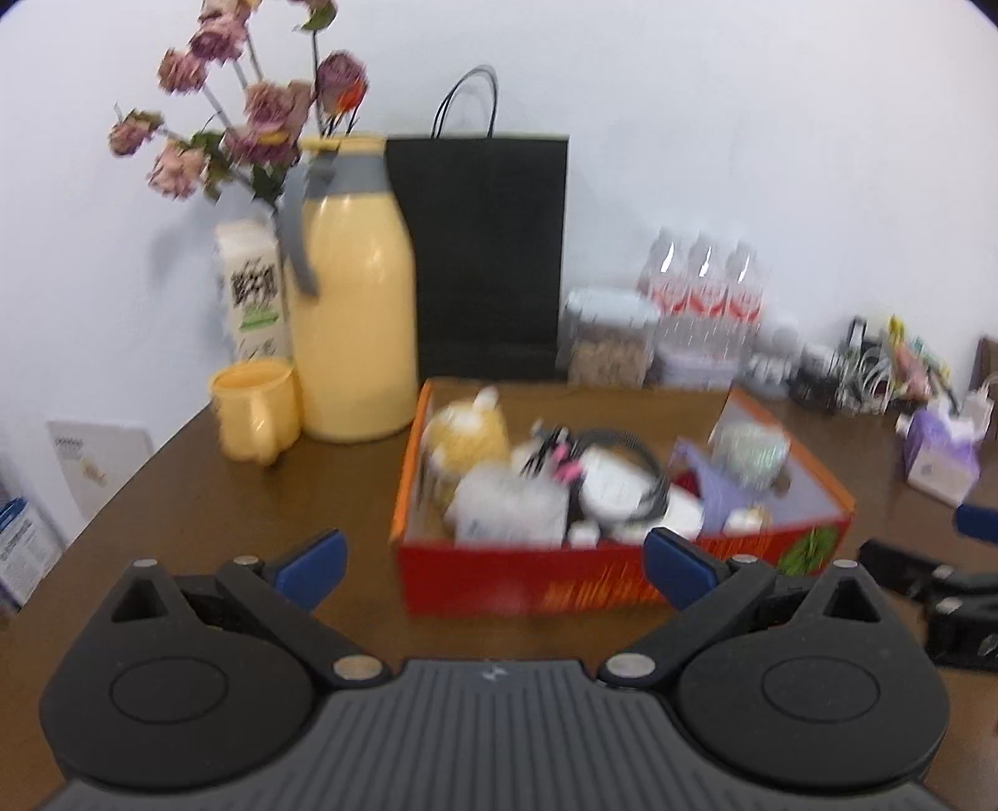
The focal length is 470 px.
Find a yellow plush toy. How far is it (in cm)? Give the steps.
Pixel: (466, 435)
Edges: (428, 470), (502, 415)
Size in pixels = sqrt((502 - 428)**2 + (470 - 415)**2) = 92 px
Real size ~ 6.4 cm
Distance = focal length * real size / size in pixels = 470 * 6.4 / 92 = 32.7 cm
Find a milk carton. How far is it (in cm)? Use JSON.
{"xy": [247, 254], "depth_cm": 47.7}
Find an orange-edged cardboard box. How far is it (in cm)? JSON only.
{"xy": [445, 578], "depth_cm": 26.0}
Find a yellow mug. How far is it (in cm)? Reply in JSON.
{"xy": [254, 398], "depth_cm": 40.4}
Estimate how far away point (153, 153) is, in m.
0.551
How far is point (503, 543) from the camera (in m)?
0.265
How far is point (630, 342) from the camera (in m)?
0.556
